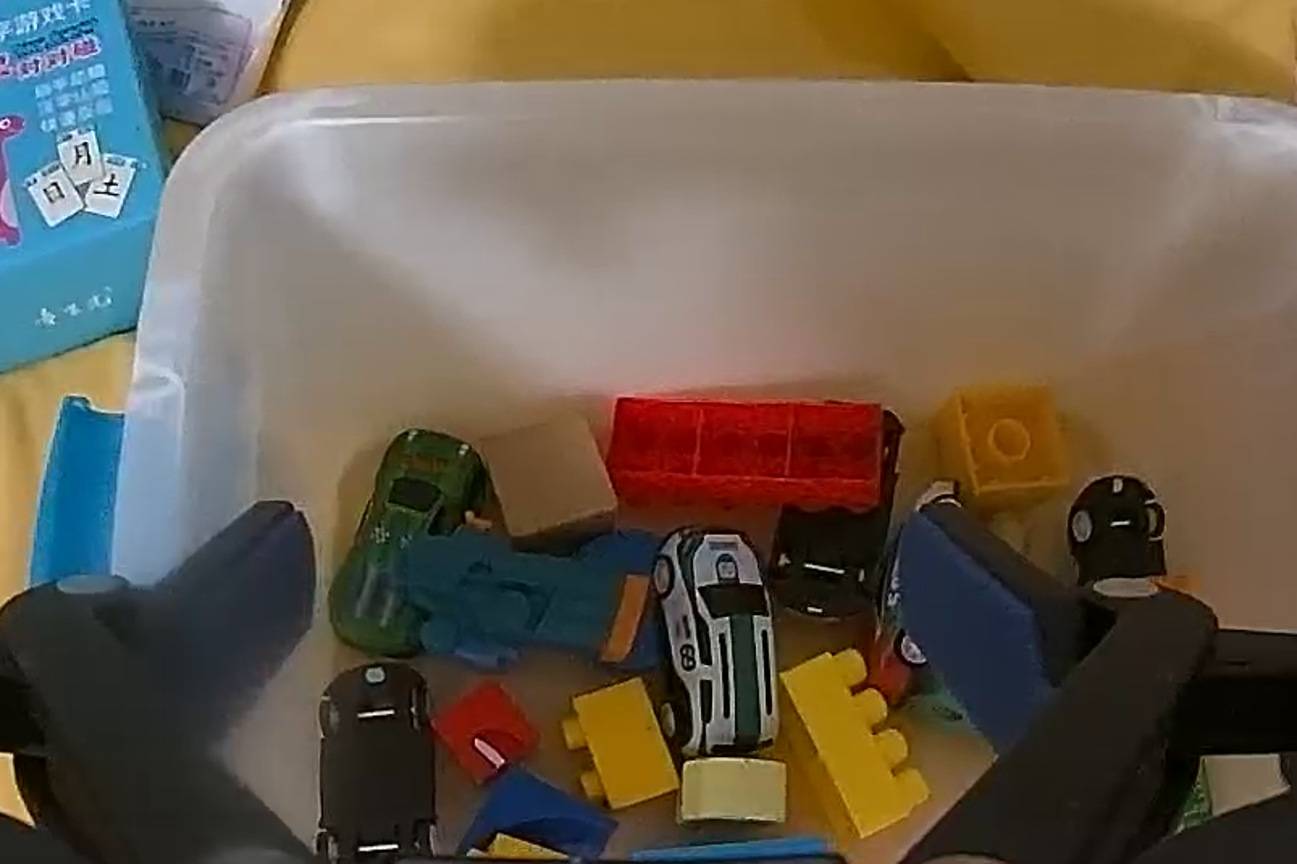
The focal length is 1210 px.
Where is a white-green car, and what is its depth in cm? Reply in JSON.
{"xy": [719, 635], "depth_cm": 29.4}
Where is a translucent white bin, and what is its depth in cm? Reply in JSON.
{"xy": [732, 154], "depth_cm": 24.6}
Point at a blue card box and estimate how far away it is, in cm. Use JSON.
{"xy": [25, 189], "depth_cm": 29.7}
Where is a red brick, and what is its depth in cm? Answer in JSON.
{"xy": [755, 451], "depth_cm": 31.5}
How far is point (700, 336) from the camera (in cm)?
30.6
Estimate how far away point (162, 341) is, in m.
0.200
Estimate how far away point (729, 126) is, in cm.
24.0
